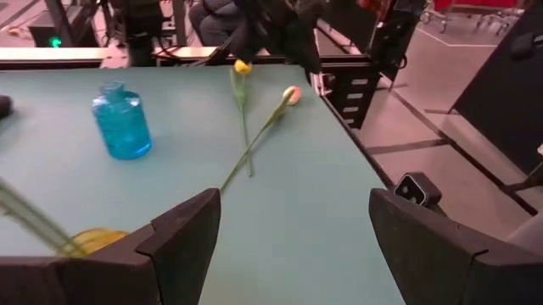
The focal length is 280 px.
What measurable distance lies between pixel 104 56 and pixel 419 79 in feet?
10.356

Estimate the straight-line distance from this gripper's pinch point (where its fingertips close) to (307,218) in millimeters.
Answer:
273

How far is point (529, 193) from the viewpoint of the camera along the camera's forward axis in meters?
1.822

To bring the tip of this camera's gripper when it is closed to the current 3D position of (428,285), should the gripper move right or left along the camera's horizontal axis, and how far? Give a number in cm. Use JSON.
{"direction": "right", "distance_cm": 3.2}

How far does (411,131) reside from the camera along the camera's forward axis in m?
2.232

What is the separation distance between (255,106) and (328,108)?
157mm

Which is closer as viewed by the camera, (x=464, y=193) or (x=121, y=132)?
(x=121, y=132)

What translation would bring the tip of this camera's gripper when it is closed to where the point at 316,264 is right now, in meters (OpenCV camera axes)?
(0.042, 0.111, 0.215)

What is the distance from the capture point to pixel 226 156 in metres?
0.443

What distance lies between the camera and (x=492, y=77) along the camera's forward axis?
2.194m

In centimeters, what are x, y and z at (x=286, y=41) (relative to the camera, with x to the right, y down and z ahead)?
(1.9, -16.1, 38.8)

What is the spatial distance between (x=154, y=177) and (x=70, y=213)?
0.107 meters

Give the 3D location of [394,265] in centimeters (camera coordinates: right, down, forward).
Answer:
(3.9, 3.6, 8.9)

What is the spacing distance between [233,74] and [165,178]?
0.317 metres

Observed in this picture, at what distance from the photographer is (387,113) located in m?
2.417

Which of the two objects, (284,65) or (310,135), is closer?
(310,135)

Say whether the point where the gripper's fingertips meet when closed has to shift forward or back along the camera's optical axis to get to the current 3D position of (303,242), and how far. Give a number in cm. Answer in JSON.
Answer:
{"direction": "forward", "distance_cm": 23.4}

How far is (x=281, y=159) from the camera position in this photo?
17.79 inches

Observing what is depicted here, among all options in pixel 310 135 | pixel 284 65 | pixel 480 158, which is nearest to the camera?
pixel 310 135

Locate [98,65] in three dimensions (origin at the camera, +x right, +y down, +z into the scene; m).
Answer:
(-0.389, -0.199, 0.608)

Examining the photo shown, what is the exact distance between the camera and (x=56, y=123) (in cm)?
45.8

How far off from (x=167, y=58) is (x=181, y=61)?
3.2 centimetres

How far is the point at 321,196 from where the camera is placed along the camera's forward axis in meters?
0.404

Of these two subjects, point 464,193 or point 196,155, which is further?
point 464,193

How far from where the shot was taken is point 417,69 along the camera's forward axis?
3.179 metres

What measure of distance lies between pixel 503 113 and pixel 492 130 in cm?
15.9

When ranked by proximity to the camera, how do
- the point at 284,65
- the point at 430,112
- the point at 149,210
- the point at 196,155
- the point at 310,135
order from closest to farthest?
the point at 149,210 < the point at 196,155 < the point at 310,135 < the point at 284,65 < the point at 430,112
